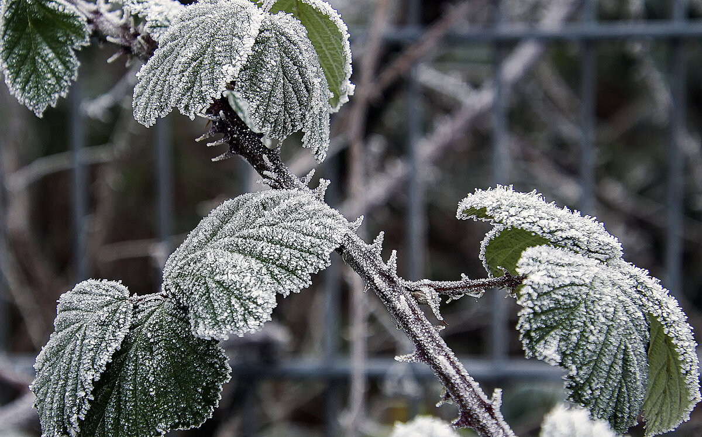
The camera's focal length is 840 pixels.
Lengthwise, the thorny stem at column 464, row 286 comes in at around 0.046 meters.
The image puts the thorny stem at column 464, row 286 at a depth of 0.335 meters.
